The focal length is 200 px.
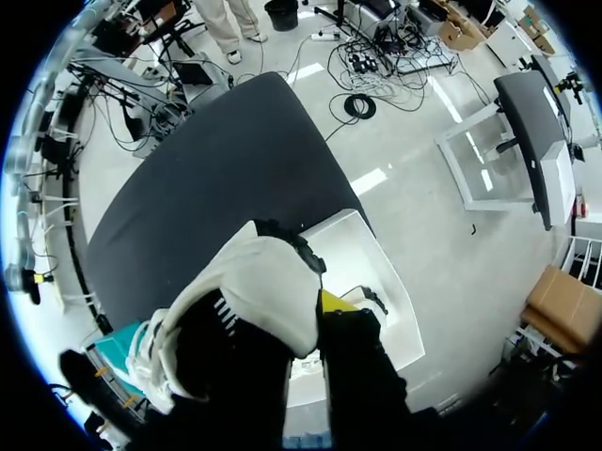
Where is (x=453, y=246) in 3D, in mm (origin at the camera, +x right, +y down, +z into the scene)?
(1069, 184, 1127)

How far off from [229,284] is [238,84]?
1.553 m

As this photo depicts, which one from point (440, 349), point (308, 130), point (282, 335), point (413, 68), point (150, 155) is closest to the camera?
point (282, 335)

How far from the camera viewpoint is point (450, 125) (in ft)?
3.456

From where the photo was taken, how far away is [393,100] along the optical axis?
107.3cm

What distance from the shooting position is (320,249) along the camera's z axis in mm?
393

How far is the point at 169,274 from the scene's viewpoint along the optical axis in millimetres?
427

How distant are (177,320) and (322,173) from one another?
0.358 metres

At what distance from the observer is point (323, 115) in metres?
1.126

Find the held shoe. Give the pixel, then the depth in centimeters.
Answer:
(255,287), 8.2 centimeters

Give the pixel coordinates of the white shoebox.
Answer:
(380, 283)

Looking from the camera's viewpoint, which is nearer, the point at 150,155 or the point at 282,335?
the point at 282,335

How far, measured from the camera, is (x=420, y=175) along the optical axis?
43.72 inches

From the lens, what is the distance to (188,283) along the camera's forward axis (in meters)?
0.424

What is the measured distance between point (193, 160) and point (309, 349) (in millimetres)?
474

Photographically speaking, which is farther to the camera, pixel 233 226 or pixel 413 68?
pixel 413 68

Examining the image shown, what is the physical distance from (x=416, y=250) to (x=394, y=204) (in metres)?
0.344

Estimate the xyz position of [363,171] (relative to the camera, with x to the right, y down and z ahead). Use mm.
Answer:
(353, -301, 1141)

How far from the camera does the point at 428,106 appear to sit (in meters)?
1.056
